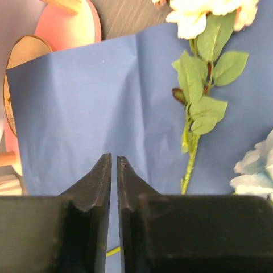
Q1. Would the hand remain short of the sheet @ <99, 119> following a 0.08 m forward move along its axis? (Y/N)
A1. Y

Q2. Find the left/right offset of the sheet @ <99, 119> relative to the tips of the gripper. I need it in m.
A2. left by 0.025

Q3. Is the leafy stem @ <190, 153> rightward of where the gripper currently is? (Y/N)
A3. Y

Q4. How far does the cream rose @ <207, 9> sit from the gripper fingertips (m)? Just the number.
A4. 0.181

Q5. How far ahead along the tool axis is the leafy stem @ <190, 153> from the TCP (m)? Just the number.
A5. 0.068

